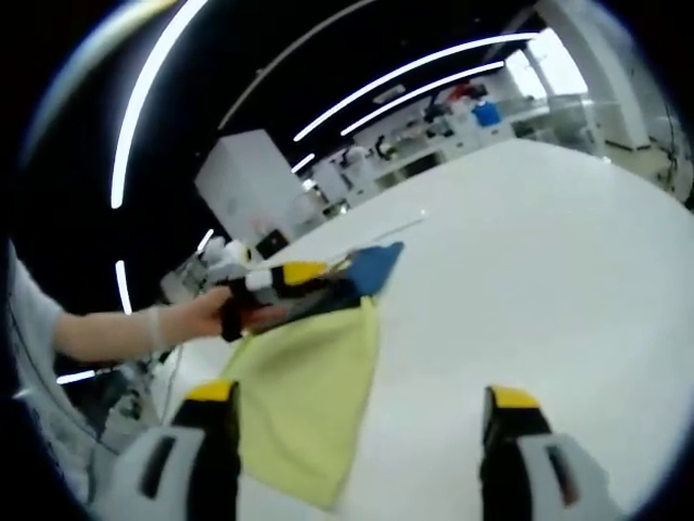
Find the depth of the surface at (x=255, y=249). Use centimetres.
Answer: 283.8 centimetres
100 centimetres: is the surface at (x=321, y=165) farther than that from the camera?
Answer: yep
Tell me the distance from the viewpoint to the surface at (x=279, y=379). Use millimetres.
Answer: 270 millimetres
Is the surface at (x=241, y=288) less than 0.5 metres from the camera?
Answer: yep
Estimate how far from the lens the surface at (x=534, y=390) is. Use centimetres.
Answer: 10.0 centimetres
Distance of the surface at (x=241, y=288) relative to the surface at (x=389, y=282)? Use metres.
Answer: 0.205 metres
